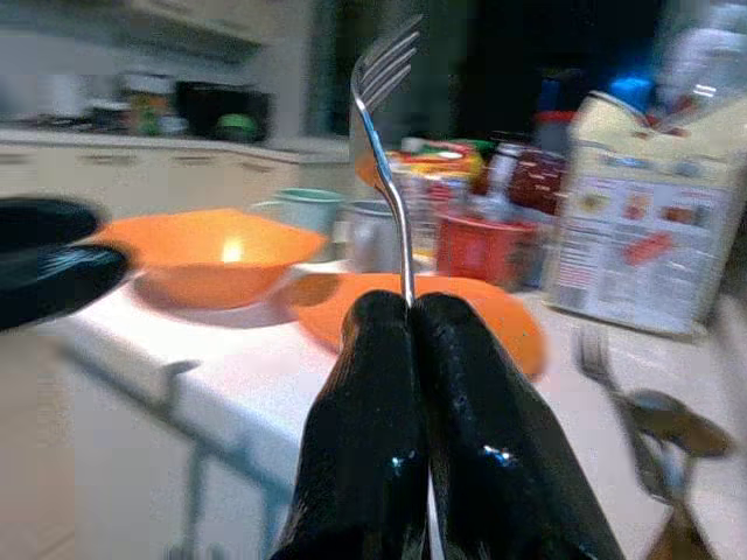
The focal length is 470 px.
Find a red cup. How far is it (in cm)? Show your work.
Pixel: (483, 250)
Opposite edges: (438, 244), (533, 259)
Span in pixels = √((533 - 438)² + (259 - 244)²) = 96 px
True span ≈ 11.0 cm
Distance = focal length · true span / span in pixels = 470 · 11.0 / 96 = 53.9 cm
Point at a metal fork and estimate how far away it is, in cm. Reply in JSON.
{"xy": [382, 67], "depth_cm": 13.7}
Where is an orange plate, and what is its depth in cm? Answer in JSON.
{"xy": [320, 298], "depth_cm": 41.9}
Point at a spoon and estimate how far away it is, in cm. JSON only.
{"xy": [662, 417], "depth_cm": 28.5}
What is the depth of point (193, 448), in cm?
33.0
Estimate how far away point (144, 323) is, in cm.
35.9
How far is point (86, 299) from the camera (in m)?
0.169
